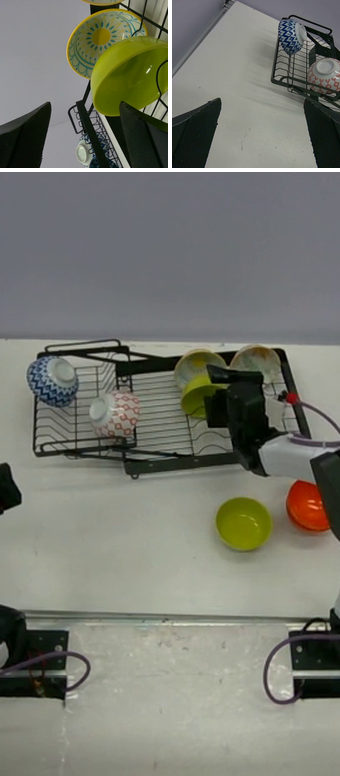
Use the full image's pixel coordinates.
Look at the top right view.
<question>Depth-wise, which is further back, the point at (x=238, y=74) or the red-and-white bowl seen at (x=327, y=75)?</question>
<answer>The point at (x=238, y=74).</answer>
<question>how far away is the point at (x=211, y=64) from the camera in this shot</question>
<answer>46.1 cm.</answer>
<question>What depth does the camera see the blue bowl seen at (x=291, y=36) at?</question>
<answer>38.6 cm.</answer>
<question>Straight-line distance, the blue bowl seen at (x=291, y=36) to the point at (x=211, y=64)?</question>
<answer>26.9 cm.</answer>
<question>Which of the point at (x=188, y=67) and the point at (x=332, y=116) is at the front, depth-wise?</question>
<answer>The point at (x=332, y=116).</answer>
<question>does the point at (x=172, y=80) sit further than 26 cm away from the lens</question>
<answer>Yes.</answer>
